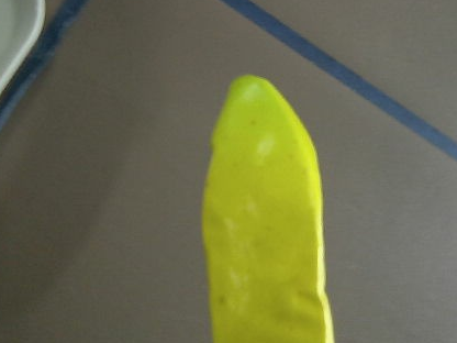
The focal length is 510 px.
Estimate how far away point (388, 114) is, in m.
0.321
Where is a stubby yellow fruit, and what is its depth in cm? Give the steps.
Location: (264, 229)
Edge pixels: (203, 230), (321, 222)
Apparent size = √((321 − 203)² + (230 − 222)²) = 118 px
True size ≈ 3.8 cm
Depth = focal length × true size / apparent size = 510 × 3.8 / 118 = 16.4 cm
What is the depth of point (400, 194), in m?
0.321
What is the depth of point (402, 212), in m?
0.320
